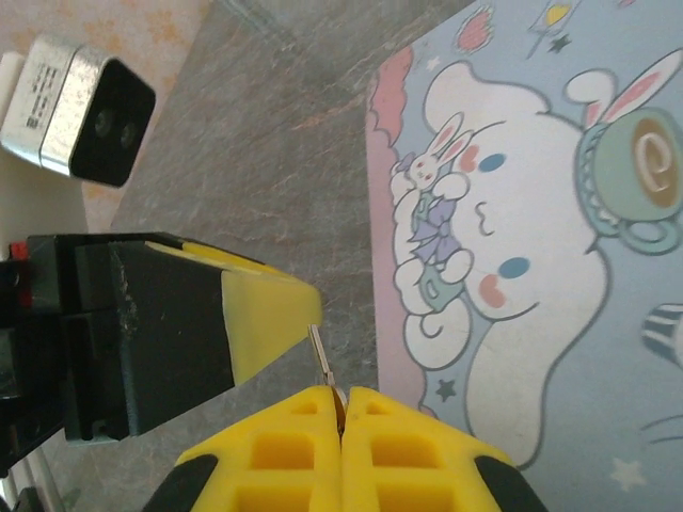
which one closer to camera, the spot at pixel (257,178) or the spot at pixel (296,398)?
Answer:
The spot at pixel (296,398)
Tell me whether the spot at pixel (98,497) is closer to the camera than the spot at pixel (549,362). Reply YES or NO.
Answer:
NO
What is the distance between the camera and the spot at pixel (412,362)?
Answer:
120 mm
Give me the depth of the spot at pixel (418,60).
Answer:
160 mm
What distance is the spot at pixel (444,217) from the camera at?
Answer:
129 mm
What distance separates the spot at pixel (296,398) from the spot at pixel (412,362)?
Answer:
46 mm
